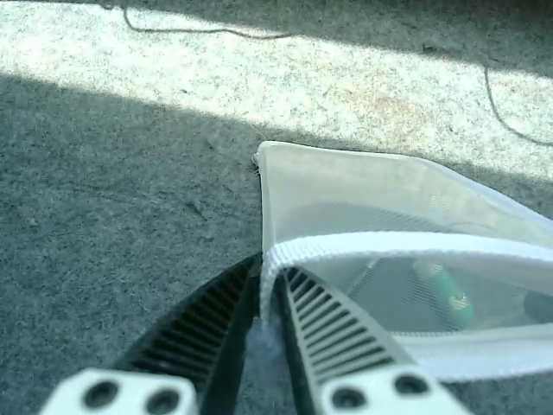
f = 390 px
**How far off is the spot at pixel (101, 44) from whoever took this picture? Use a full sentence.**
Measured from the camera, the spot at pixel (101, 44) is 0.33 m away.

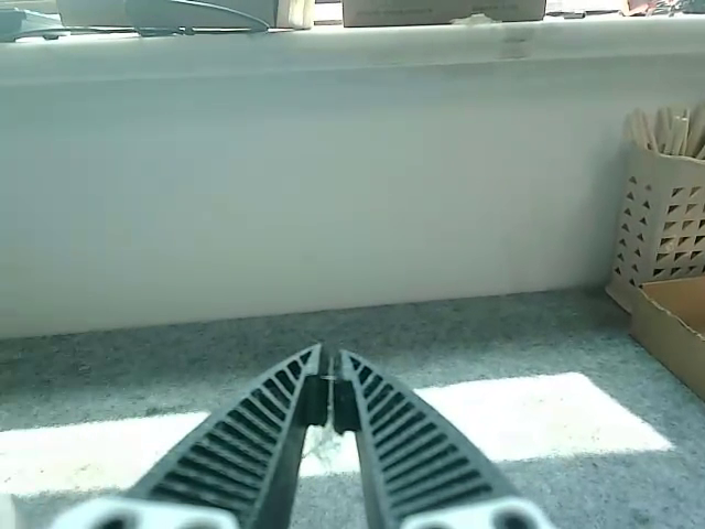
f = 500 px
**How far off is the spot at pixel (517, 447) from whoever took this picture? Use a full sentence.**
Measured from the camera, the spot at pixel (517, 447) is 0.36 m away.

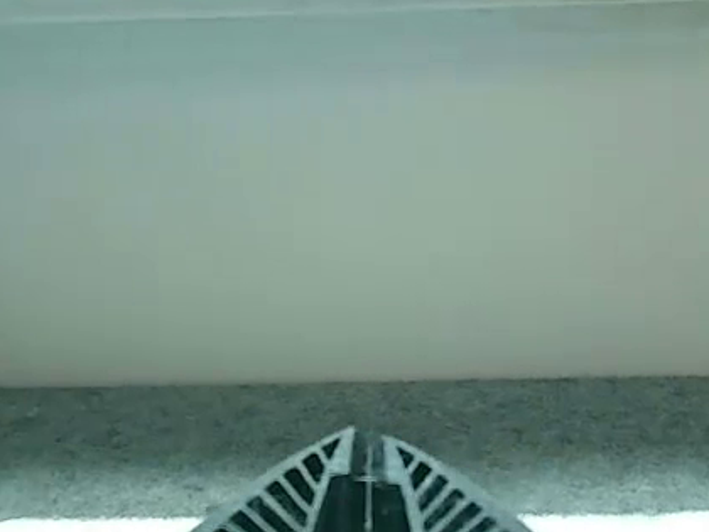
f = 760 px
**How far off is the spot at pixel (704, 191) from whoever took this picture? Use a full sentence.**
Measured from the camera, the spot at pixel (704, 191) is 0.46 m away.

